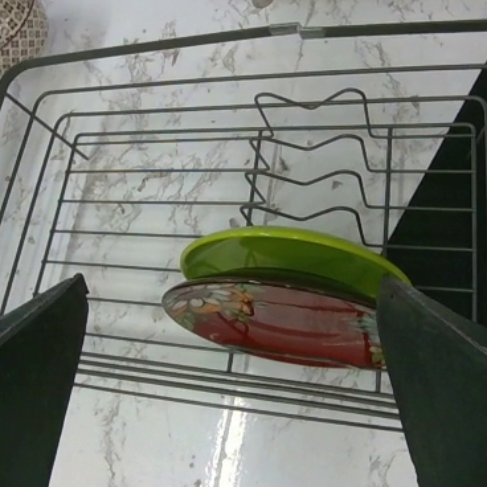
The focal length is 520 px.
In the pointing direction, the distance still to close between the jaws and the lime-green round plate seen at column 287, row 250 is 8.8 cm.
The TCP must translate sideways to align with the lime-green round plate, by 3.0 cm right.
